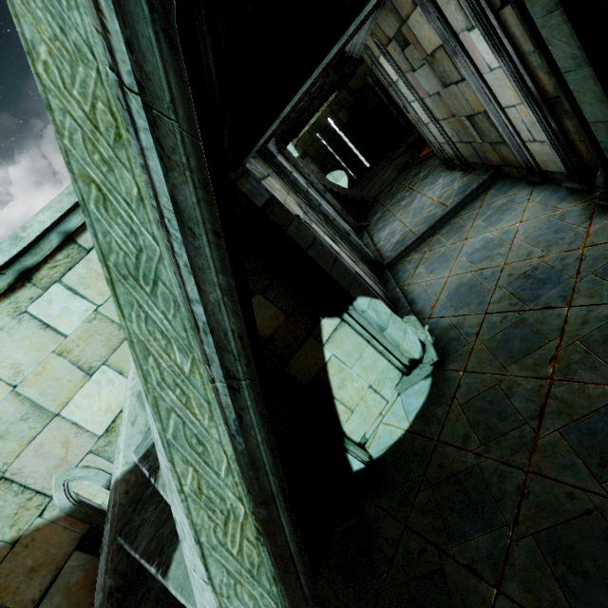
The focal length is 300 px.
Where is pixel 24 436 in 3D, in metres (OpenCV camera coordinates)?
(-2.35, 1.11, 2.55)

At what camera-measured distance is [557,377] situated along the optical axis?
3.01 metres

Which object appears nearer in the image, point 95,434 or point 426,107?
point 95,434

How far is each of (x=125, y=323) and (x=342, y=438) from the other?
362 centimetres

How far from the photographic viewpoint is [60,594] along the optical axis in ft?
7.75

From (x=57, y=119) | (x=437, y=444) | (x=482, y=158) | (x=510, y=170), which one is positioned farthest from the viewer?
(x=482, y=158)

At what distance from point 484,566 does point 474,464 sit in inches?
32.3

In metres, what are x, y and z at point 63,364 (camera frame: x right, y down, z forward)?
(-2.21, 0.55, 2.79)

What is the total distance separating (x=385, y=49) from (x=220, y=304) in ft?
26.0

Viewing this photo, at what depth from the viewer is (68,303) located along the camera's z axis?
2902 mm

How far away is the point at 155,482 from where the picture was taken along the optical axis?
67.0 inches

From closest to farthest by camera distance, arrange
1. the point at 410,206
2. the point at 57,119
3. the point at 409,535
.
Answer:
the point at 57,119 → the point at 409,535 → the point at 410,206

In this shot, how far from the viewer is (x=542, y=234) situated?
4391 millimetres

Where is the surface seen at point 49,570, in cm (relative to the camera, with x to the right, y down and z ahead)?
(-199, 208, 238)

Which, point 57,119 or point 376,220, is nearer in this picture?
point 57,119

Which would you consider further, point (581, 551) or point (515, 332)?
point (515, 332)

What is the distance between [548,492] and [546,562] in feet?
1.61

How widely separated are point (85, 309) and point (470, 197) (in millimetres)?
7140

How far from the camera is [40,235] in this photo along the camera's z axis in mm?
2754

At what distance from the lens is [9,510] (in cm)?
237

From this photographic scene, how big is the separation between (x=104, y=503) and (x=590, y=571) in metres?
14.3

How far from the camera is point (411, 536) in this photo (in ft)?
10.0

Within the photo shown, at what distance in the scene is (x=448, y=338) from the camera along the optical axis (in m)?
4.42
